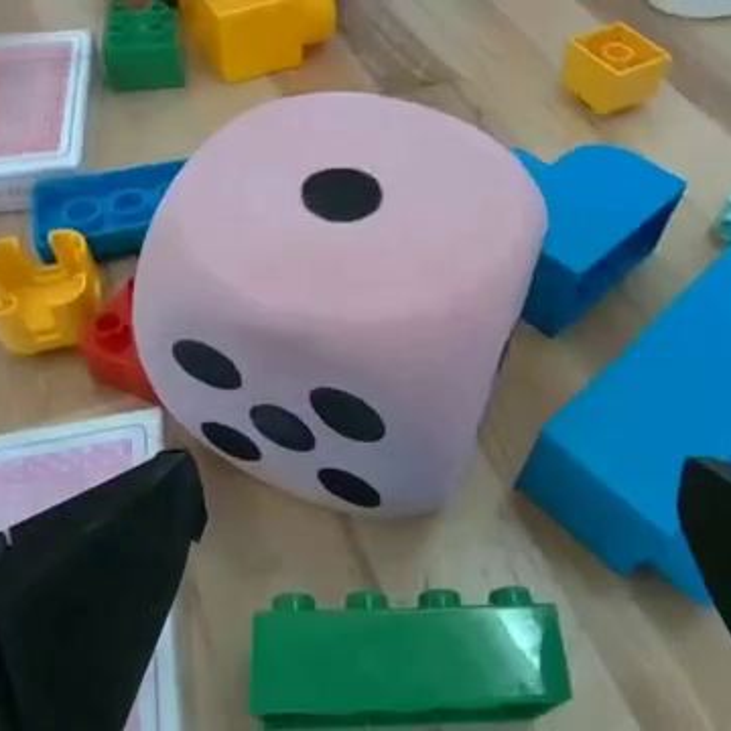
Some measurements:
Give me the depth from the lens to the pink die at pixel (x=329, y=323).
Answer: 4.9 in
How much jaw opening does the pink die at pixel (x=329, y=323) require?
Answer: 3.1 in
